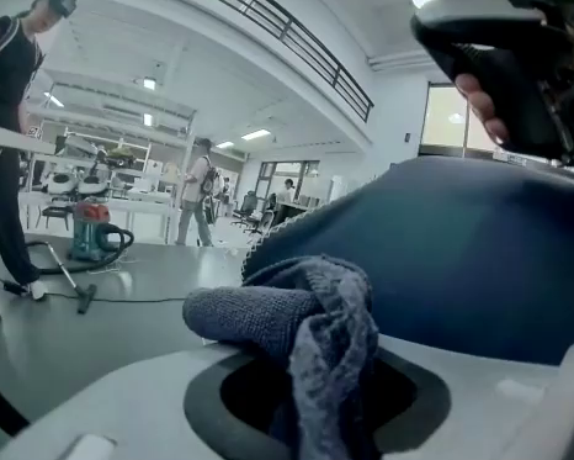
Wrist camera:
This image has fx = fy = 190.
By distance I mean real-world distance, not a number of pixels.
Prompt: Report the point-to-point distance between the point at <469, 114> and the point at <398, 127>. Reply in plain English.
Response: It's about 1.56 m.

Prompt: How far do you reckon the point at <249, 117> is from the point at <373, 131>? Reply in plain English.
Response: Somewhere around 2.91 m.

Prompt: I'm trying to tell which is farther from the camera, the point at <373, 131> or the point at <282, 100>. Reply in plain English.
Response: The point at <373, 131> is more distant.

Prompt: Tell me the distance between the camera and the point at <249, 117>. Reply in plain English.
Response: It's about 4.12 m away.

